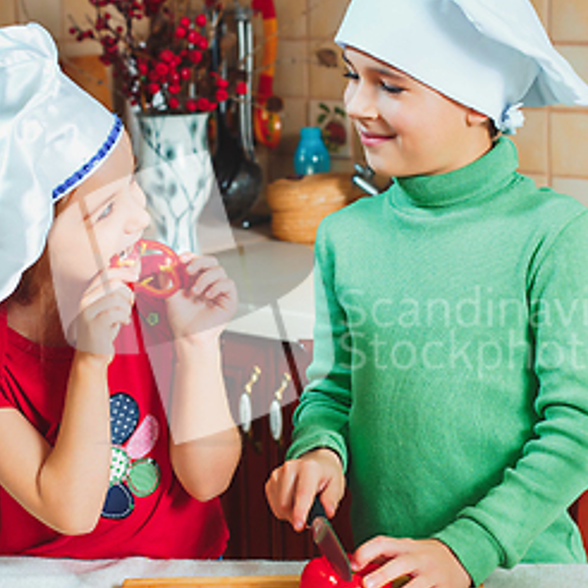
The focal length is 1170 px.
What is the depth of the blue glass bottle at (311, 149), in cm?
219.5
